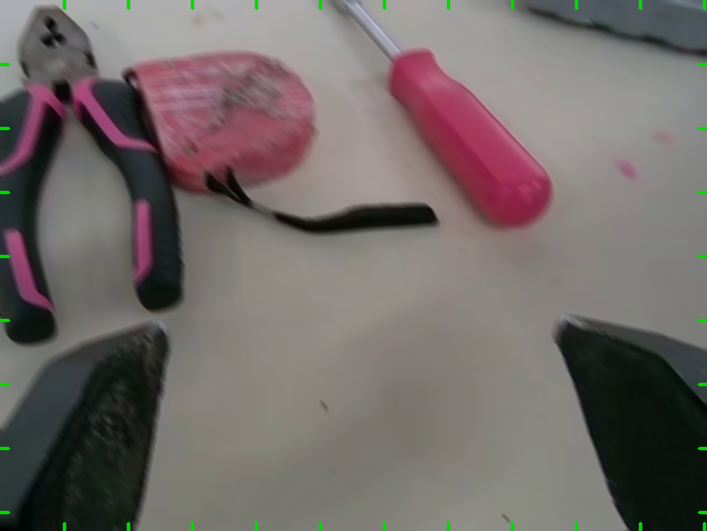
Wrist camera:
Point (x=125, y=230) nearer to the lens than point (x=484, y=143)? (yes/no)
yes
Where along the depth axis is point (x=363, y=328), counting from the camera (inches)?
6.4 in
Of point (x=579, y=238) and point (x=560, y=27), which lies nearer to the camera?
point (x=579, y=238)
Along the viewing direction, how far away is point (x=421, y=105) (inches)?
8.5 in
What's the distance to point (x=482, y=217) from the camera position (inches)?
7.6 in
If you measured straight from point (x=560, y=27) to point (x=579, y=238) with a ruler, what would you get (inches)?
5.2 in
